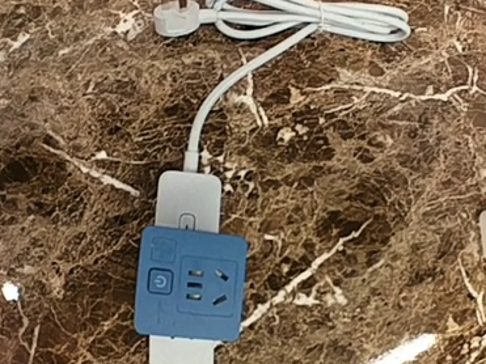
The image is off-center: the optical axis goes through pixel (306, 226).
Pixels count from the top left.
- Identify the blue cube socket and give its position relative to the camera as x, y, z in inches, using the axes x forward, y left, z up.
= (9.3, 2.4, -1.0)
